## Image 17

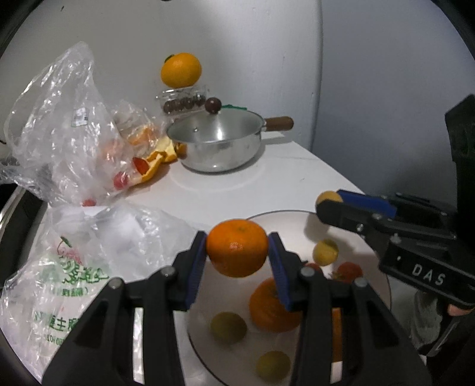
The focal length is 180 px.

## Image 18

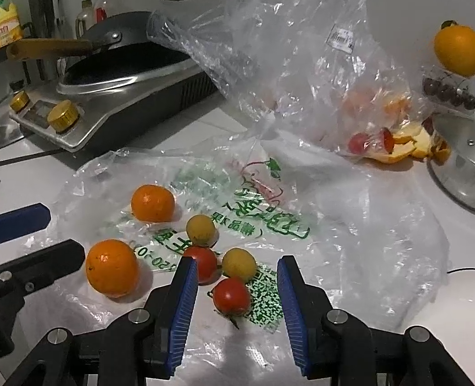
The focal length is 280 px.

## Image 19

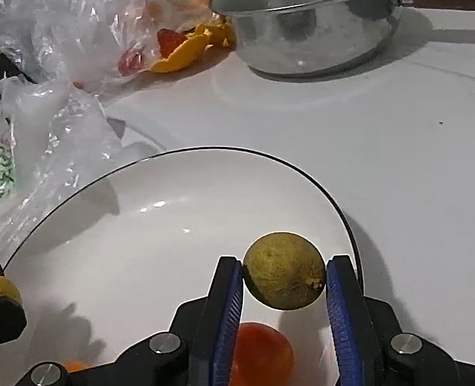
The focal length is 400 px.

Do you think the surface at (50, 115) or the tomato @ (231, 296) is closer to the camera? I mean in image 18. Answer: The tomato @ (231, 296).
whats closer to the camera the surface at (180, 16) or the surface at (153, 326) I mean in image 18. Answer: The surface at (153, 326).
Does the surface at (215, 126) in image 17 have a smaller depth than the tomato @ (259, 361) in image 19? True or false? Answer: False.
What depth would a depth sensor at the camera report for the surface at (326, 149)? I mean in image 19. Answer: 23.5 centimetres.
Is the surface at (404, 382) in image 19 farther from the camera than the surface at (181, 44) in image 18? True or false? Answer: False.
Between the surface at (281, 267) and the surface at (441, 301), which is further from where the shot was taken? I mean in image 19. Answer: The surface at (441, 301).
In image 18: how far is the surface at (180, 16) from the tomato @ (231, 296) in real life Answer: 69.4 centimetres.
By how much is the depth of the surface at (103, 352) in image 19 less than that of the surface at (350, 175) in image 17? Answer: 27.9 centimetres.
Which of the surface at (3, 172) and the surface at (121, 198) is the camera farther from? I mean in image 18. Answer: The surface at (3, 172).
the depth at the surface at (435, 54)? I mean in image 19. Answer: 28.2 centimetres.
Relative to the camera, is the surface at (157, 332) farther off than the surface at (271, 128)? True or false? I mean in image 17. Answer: False.
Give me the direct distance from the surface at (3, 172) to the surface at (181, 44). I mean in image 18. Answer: 37.3 centimetres.
